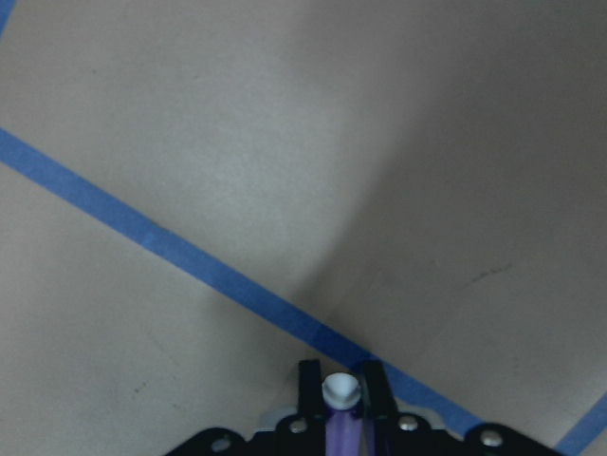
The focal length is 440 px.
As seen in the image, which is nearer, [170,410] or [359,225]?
[359,225]

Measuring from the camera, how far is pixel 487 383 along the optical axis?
0.517 feet

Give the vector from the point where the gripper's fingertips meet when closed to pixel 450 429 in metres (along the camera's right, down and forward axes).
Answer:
(0.041, 0.017, 0.003)

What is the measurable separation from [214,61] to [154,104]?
23mm

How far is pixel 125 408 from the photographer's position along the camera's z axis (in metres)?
0.165

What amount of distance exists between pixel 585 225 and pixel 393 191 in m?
0.063

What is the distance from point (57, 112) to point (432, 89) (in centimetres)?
11.4

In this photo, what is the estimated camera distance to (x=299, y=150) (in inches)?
5.38

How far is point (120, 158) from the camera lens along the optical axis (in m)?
0.139

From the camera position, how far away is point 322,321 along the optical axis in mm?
153

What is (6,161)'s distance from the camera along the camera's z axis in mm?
140

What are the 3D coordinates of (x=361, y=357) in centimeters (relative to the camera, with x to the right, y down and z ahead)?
(2.0, 4.5, 15.6)

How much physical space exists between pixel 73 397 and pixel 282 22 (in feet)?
0.496

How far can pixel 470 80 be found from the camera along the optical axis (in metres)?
0.129

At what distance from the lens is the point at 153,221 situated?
0.144 meters

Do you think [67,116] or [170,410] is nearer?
[67,116]

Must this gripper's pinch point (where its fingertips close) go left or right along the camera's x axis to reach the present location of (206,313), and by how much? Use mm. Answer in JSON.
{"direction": "left", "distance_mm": 47}

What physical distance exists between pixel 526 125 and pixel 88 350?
0.541 ft

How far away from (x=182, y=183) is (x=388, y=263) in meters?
0.072

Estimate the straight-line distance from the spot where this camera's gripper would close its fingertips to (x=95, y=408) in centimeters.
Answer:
9.2

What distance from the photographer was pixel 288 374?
0.159 meters

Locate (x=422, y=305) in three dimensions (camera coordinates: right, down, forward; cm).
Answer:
(4.0, 2.6, 15.0)

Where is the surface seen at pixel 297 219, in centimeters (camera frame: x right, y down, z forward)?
(-0.3, -0.3, 14.3)

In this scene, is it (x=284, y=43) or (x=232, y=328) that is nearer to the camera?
(x=284, y=43)
